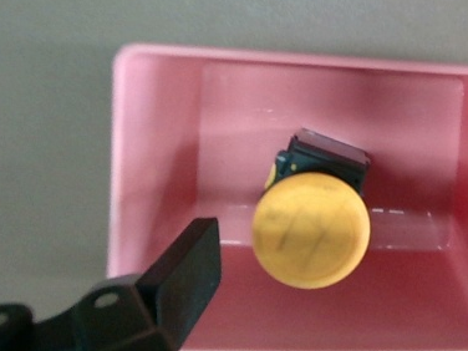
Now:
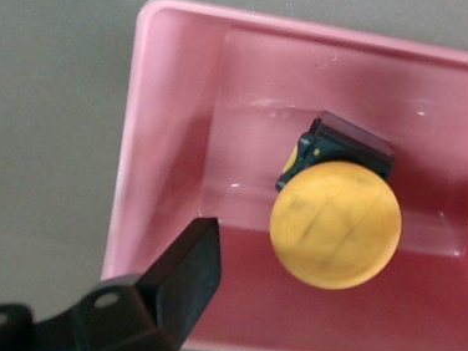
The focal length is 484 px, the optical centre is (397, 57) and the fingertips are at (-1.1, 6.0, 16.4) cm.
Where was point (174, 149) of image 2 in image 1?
[163, 178]
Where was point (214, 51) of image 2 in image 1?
[192, 85]
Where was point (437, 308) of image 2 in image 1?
[423, 300]
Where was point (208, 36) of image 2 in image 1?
[185, 72]
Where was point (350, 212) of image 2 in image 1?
[320, 217]
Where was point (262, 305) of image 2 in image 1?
[255, 311]
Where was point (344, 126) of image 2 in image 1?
[320, 140]
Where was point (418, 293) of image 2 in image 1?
[404, 287]
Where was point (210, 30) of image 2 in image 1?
[186, 66]
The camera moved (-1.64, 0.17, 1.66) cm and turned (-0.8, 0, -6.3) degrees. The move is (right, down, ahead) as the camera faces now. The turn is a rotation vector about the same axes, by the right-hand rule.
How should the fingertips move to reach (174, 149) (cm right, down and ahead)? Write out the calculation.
Match in image 1: (163, 178)
Lens distortion: small
With the camera's turn undone = (163, 178) rotated by (0.8, 0, 6.3) degrees = (152, 145)
Shift in x = 152 - 174 = -22 px
Pixels from centre = 152 - 397 = -245 px
Depth = (focal length · move right - pixels from centre · move ahead) / shift = (484 · (-1.64) - (-245) · 1.66) / (-22) = (-793.76 - (-406.7)) / (-22) = -387.06 / (-22) = 17.6 cm
Right of the camera = (x - centre x) · depth / focal length = (174 - 397) · 17.6 / 484 = -8.1 cm
Down from the camera = (y - centre y) · depth / focal length = (149 - 57) · 17.6 / 484 = 3.3 cm
Offset = (right, down, depth) - fingertips = (-8.1, 3.3, 17.6) - (-1.1, 6.0, 16.4) = (-7.0, -2.7, 1.2) cm
If I closed now, would that point be between the fingertips? no
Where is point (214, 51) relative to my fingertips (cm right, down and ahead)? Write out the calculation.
Match in image 1: (192, 85)
Lens distortion: small
With the camera's turn undone = (192, 85) rotated by (0.8, 0, 6.3) degrees = (191, 56)
Shift in x = 191 - 214 = -23 px
Pixels from centre = 191 - 397 = -206 px
Depth = (focal length · move right - pixels from centre · move ahead) / shift = (484 · (-1.64) - (-206) · 1.66) / (-23) = (-793.76 - (-341.96)) / (-23) = -451.8 / (-23) = 19.6 cm
Right of the camera = (x - centre x) · depth / focal length = (214 - 397) · 19.6 / 484 = -7.4 cm
Down from the camera = (y - centre y) · depth / focal length = (51 - 57) · 19.6 / 484 = -0.2 cm
Offset = (right, down, depth) - fingertips = (-7.4, -0.2, 19.6) - (-1.1, 6.0, 16.4) = (-6.3, -6.2, 3.2) cm
If I closed now, would that point be between the fingertips? no
